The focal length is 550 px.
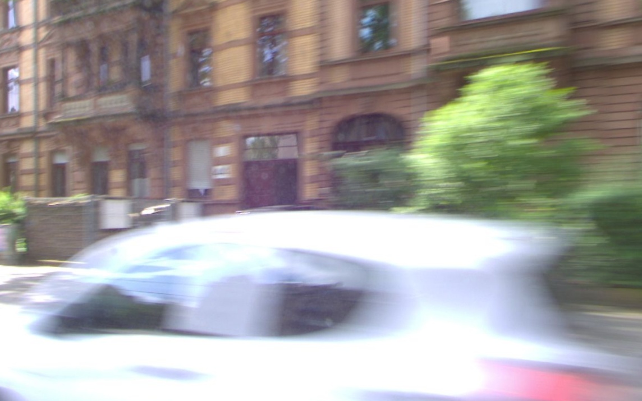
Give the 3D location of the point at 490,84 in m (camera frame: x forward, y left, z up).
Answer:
(10.21, -3.02, 2.01)

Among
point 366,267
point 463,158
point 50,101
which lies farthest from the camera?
point 50,101

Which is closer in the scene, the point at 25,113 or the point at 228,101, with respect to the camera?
the point at 228,101

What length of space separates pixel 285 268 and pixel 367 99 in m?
14.0

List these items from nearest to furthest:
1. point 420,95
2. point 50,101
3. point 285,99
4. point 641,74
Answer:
point 641,74, point 420,95, point 285,99, point 50,101

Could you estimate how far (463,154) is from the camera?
33.3ft

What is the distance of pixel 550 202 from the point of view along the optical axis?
9.48m

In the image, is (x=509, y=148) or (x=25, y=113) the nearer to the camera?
(x=509, y=148)

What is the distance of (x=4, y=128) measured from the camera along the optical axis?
2327 cm

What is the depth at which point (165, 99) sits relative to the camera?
63.1 feet

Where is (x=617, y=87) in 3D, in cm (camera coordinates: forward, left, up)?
(1352, -692, 254)

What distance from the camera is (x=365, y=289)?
10.2ft

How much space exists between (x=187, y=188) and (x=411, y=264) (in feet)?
59.0

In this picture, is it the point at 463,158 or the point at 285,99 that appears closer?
the point at 463,158

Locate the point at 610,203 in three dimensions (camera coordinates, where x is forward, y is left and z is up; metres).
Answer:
(8.09, -4.07, -0.05)

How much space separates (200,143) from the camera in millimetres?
19042

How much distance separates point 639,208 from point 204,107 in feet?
46.1

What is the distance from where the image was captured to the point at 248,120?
17.8 metres

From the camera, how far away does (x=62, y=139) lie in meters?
20.1

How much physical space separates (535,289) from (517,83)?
831cm

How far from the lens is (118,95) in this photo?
1881cm

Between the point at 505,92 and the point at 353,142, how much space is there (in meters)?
6.91

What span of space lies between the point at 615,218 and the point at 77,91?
19368 mm
